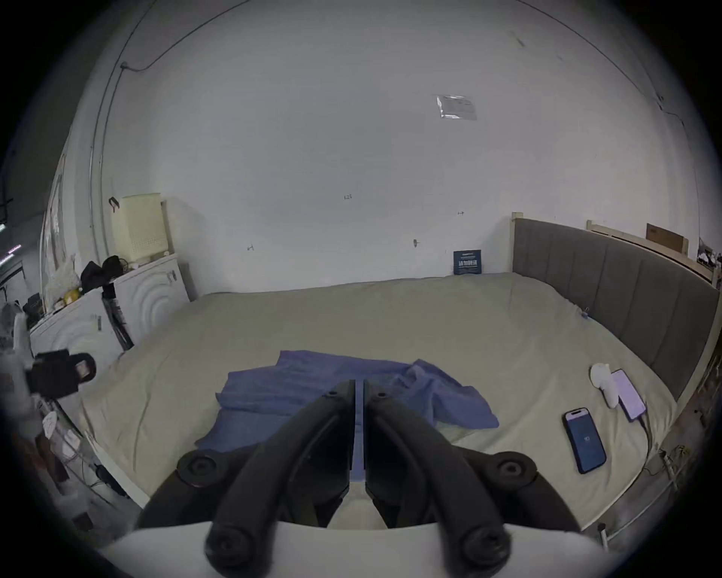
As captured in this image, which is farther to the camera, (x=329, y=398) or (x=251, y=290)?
(x=251, y=290)

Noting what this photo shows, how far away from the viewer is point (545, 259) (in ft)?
2.387

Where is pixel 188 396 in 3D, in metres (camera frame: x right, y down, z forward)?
(-0.471, 0.292, 0.407)

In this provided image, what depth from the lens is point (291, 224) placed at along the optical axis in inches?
44.55

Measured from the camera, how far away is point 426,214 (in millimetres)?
1073

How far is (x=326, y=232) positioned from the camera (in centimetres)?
113.8

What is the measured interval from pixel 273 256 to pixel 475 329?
1117 millimetres

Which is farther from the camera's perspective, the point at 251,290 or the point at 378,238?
the point at 251,290

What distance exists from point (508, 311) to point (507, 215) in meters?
0.731

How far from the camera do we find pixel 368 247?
115.5 centimetres

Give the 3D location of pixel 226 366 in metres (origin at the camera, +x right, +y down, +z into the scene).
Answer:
(-0.408, 0.233, 0.539)

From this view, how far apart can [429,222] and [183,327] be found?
139.2 centimetres

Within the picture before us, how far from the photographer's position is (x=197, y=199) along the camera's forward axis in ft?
3.568

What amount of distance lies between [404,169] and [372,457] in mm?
1178

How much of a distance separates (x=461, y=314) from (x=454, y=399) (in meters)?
0.424

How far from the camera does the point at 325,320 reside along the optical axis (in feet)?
2.577

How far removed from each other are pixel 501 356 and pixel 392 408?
52.9 cm

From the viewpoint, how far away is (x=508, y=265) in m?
1.126

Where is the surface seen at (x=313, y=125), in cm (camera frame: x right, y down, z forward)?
(-26.2, -89.0, 92.4)

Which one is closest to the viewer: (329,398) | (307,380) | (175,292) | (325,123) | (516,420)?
(329,398)

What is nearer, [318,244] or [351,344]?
[351,344]

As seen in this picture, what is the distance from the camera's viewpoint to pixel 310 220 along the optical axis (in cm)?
111.7

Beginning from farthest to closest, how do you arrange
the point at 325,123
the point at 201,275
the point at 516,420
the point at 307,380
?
the point at 201,275, the point at 325,123, the point at 307,380, the point at 516,420
